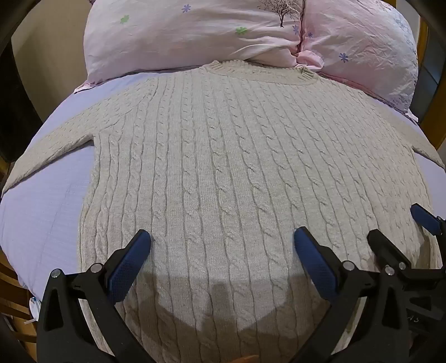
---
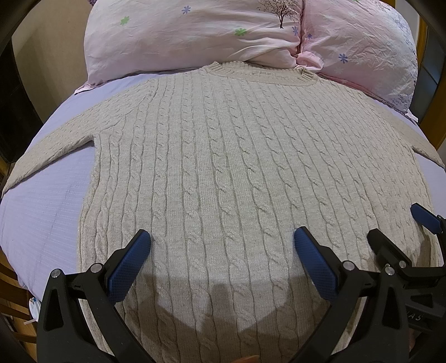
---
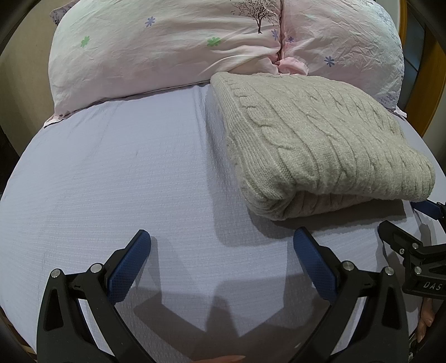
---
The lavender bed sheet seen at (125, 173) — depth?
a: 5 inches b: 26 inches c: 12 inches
a: 5 inches
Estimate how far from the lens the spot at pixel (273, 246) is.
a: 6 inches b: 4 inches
b: 4 inches
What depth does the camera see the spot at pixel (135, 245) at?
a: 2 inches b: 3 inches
b: 3 inches
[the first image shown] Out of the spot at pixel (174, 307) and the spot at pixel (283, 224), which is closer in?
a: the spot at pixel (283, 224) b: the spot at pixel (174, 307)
b: the spot at pixel (174, 307)
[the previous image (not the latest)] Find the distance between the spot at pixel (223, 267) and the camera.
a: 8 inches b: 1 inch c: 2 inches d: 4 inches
d: 4 inches
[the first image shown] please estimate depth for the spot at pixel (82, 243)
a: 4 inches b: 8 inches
a: 4 inches
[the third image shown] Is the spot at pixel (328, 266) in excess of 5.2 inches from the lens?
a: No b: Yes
a: No
